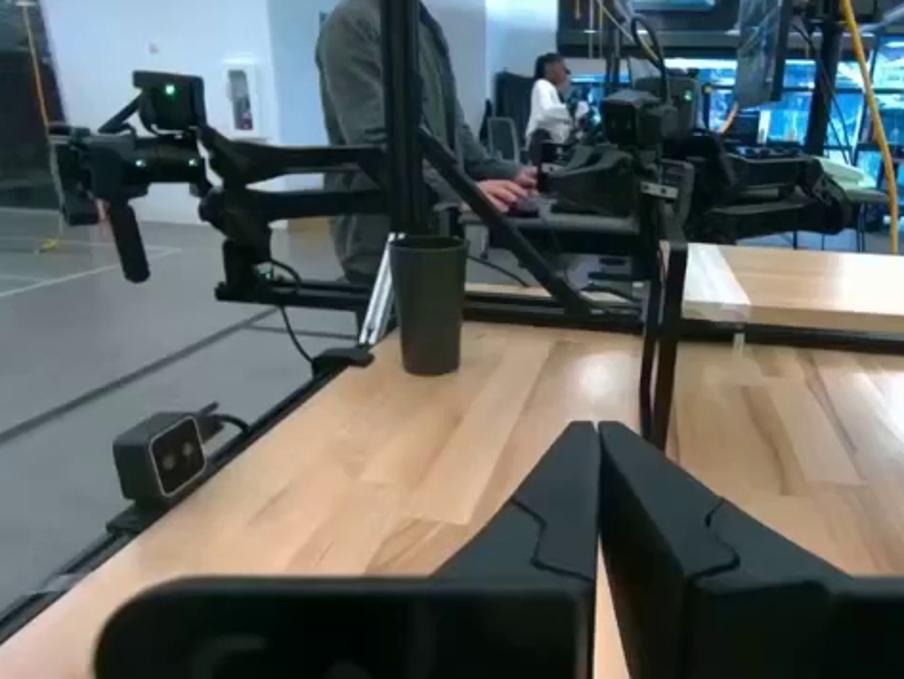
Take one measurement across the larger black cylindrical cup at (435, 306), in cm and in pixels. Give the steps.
Actual size: about 6.3 cm
Opposite edges: (396, 306), (461, 306)
Size in pixels = 461 - 396 = 65 px
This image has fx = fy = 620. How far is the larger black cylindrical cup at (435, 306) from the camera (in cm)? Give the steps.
Distance from the camera = focal length * actual size / size in pixels = 620 * 6.3 / 65 = 60.1 cm
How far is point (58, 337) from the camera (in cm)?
285.4
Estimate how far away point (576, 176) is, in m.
0.58
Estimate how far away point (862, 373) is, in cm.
67.4
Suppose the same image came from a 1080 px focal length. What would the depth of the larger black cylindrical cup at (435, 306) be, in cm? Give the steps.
Distance from the camera = focal length * actual size / size in pixels = 1080 * 6.3 / 65 = 104.7 cm
